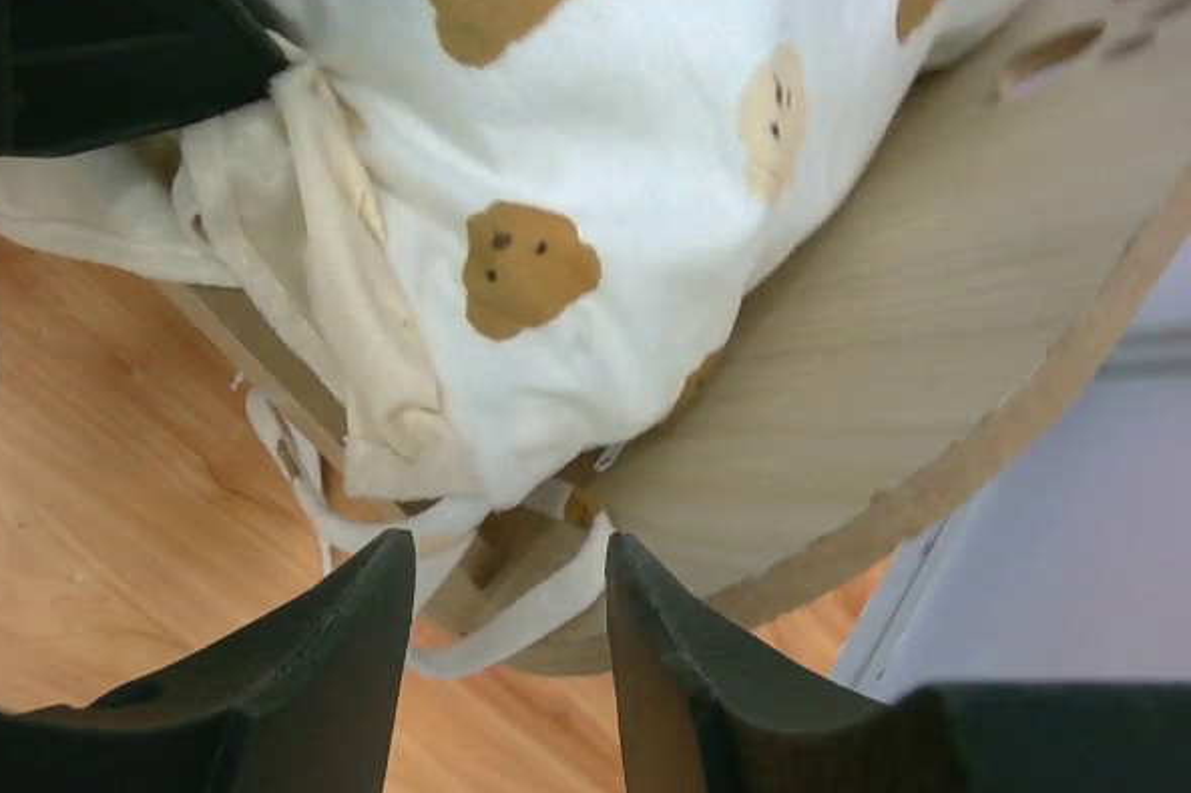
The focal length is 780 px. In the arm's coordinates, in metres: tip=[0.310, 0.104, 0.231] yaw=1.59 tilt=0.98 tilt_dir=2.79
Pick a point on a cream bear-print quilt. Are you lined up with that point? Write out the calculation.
Cream bear-print quilt: at (505, 203)
Spot straight below the gripper: (381, 523)
Gap right in the picture: about 0.018 m
Gap up in the picture: about 0.082 m
Picture right, in the arm's axes = (cos(yaw), sin(yaw)) = (cos(1.59), sin(1.59)) = (-0.019, 1.000)
Picture up, in the arm's axes = (-sin(yaw), cos(yaw)) = (-1.000, -0.019)
Move = gap right * picture right + gap up * picture up = 0.018 * (-0.019, 1.000) + 0.082 * (-1.000, -0.019) = (-0.082, 0.016) m
Goal = tip + move = (0.310, 0.104) + (-0.082, 0.016) = (0.228, 0.120) m
Distance to move = sqrt((-0.082)^2 + 0.016^2) = 0.084 m
Lined up (within 0.02 m)? 0.084 >= 0.02, so no
